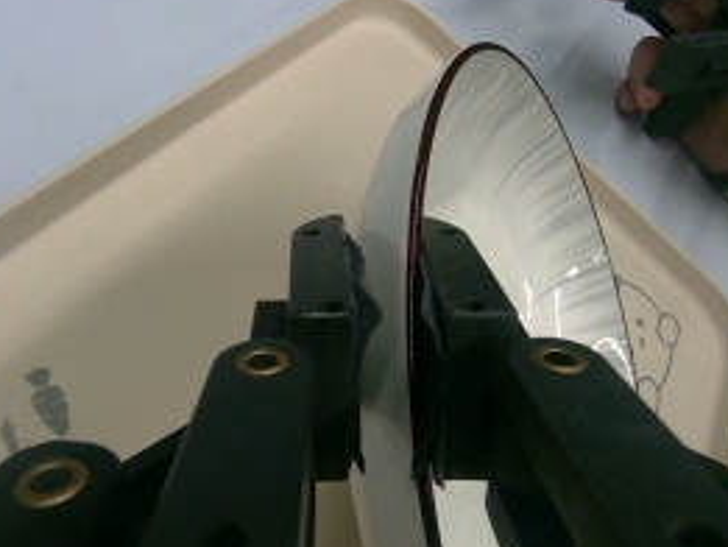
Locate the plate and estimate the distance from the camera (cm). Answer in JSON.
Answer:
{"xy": [520, 168], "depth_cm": 18.1}

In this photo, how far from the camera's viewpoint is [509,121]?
17.1 cm

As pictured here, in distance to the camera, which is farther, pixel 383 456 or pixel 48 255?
pixel 48 255

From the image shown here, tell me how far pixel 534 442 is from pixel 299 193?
7.14 inches

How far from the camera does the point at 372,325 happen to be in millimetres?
97

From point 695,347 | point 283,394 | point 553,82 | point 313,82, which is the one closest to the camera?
point 283,394

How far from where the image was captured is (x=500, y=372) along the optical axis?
0.254ft

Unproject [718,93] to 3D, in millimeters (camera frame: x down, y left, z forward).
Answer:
(-101, -198, 353)

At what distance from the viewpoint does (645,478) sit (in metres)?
0.057

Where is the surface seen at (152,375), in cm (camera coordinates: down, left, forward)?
(3.1, 6.4, 17.8)

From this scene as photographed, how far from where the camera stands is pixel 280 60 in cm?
25.8

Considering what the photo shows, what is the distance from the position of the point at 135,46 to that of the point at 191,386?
0.139 m

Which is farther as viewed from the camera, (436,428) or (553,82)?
(553,82)

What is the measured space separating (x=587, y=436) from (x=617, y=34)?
435 millimetres

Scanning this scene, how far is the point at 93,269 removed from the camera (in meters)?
0.184

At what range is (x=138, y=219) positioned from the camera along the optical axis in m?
0.199

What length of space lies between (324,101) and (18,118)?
0.122 m

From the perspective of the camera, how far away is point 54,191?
180mm
